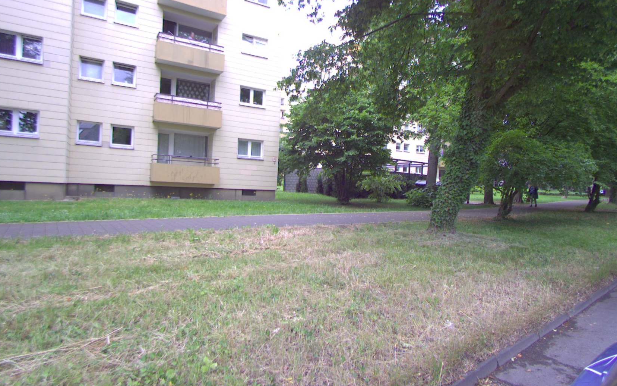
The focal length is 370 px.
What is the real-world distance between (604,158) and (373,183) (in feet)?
39.2

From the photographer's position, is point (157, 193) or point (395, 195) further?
point (395, 195)

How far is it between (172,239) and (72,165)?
1158cm

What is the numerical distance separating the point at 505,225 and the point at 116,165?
15.3 meters

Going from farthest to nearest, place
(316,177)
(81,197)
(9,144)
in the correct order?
(316,177) → (81,197) → (9,144)

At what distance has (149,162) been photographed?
16769 mm

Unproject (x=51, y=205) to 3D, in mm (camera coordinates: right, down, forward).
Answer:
(-8368, 393, 11879)

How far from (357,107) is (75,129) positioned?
1238 centimetres

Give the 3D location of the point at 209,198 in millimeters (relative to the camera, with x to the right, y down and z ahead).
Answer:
(-4745, 271, 17545)

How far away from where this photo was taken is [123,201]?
45.6ft

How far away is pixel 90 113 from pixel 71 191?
10.8 ft

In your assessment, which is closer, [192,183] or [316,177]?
[192,183]

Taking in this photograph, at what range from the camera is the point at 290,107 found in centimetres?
1831

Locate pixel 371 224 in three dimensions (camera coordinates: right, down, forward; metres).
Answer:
(1.75, 0.84, 10.43)

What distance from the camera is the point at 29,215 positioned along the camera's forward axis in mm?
9044

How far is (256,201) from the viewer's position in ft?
56.4

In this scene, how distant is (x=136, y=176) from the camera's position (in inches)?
650

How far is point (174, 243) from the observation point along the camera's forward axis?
6.34 metres

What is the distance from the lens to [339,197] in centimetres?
1963

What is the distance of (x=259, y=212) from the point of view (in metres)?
12.2

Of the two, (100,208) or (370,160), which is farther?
(370,160)

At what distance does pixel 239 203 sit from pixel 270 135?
519 centimetres

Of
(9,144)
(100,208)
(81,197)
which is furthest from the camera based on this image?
(81,197)
